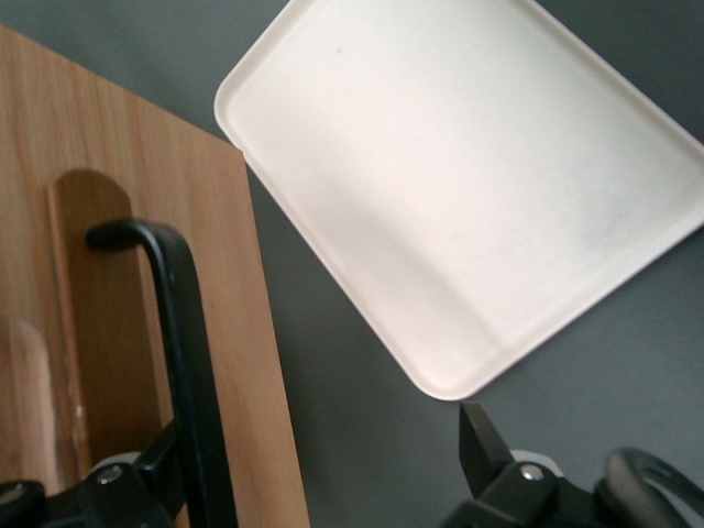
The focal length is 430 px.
Input: What depth would a depth sensor at the camera report for the point at [475, 220]?
Output: About 35.0 centimeters from the camera.
Input: What is the distance between the camera and the handle?
Output: Roughly 12.0 centimeters from the viewpoint.
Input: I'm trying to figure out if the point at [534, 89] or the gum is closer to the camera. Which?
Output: This photo doesn't show any gum.
